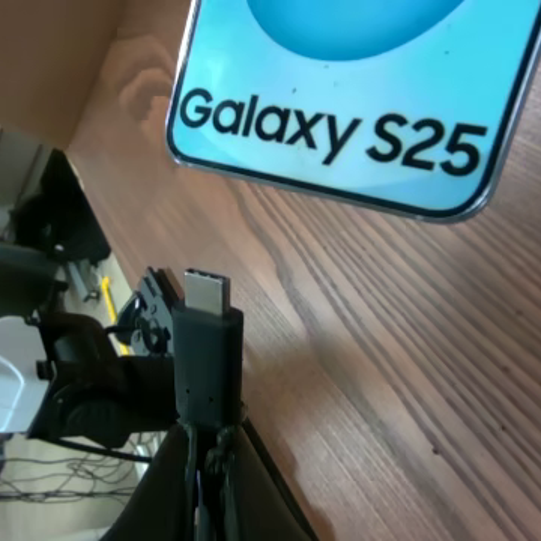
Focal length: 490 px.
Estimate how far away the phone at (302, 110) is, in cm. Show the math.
Physical span ≈ 6.9 cm
Endpoints: (169, 110), (519, 110)
Apparent span = 519 - 169 = 350 px
Distance from the camera = focal length × physical span / apparent span = 490 × 6.9 / 350 = 9.7 cm
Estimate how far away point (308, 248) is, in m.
0.37
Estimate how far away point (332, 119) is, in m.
0.09
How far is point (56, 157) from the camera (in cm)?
227.5
